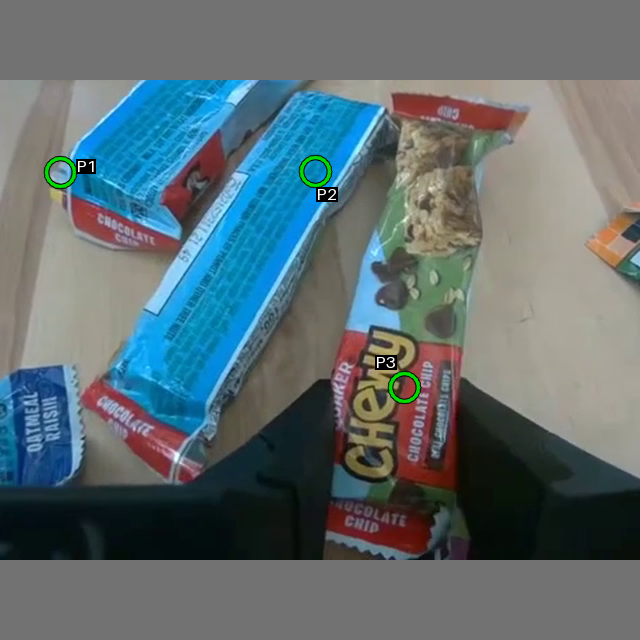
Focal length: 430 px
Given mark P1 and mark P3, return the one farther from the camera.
mark P1
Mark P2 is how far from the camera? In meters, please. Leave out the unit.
0.117
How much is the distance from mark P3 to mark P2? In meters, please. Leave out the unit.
0.064
